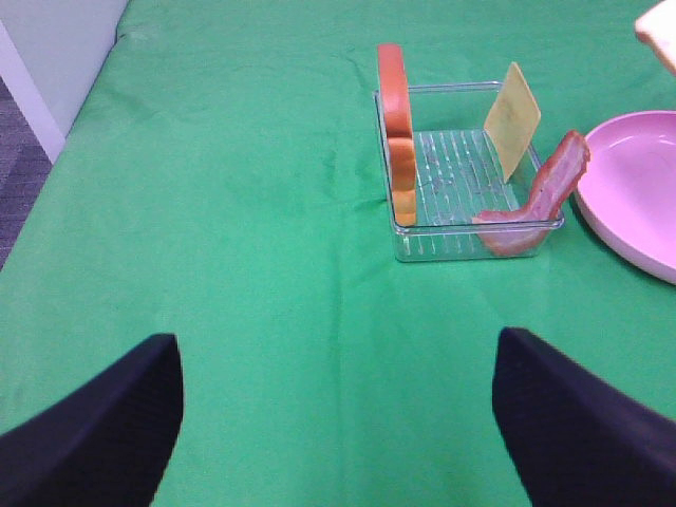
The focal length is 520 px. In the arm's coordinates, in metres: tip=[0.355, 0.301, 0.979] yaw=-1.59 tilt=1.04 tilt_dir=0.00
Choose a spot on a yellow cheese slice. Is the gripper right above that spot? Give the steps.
Yellow cheese slice: at (512, 118)
Spot straight below the gripper: below the image
Offset right in the image ≈ 0.162 m
Offset up in the image ≈ 0.333 m
Image right, in the arm's axes = (cos(yaw), sin(yaw)) = (cos(-1.59), sin(-1.59)) = (-0.019, -1.000)
Image up, in the arm's axes = (-sin(yaw), cos(yaw)) = (1.000, -0.019)
Move = offset right × image right + offset up × image up = 0.162 × (-0.019, -1.000) + 0.333 × (1.000, -0.019) = (0.330, -0.168) m
New position = tip + move = (0.355, 0.301) + (0.330, -0.168) = (0.685, 0.133) m
Length of the move = √(0.330² + (-0.168)²) = 0.370 m
Lined up (within 0.02 m)? 0.370 ≥ 0.02, so no
